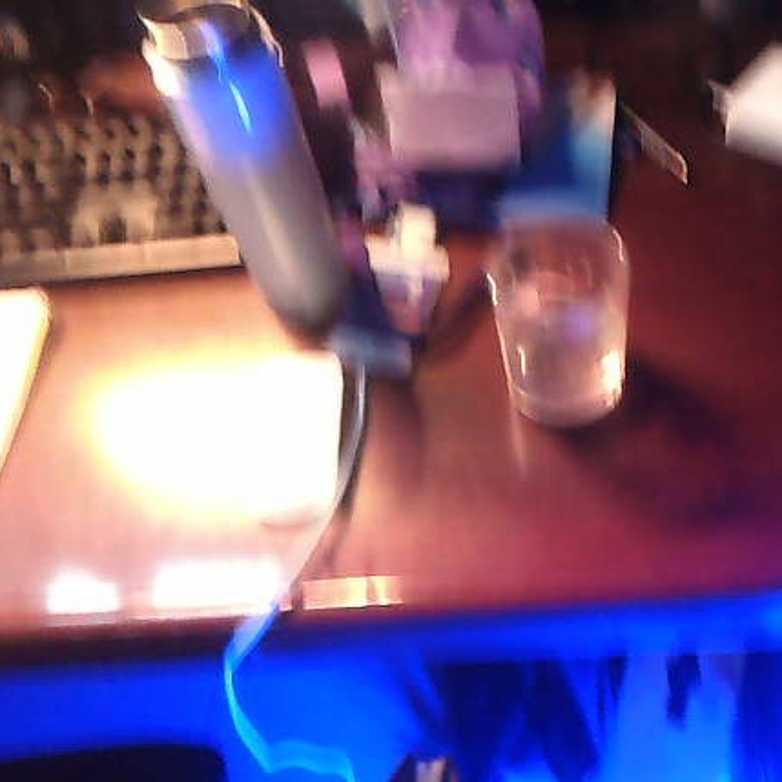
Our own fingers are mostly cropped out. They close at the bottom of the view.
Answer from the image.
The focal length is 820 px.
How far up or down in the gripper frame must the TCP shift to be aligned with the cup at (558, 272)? It's 7.4cm down.
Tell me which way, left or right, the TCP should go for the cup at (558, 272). Hmm, right.
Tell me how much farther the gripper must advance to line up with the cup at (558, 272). Looks like 42.2cm.
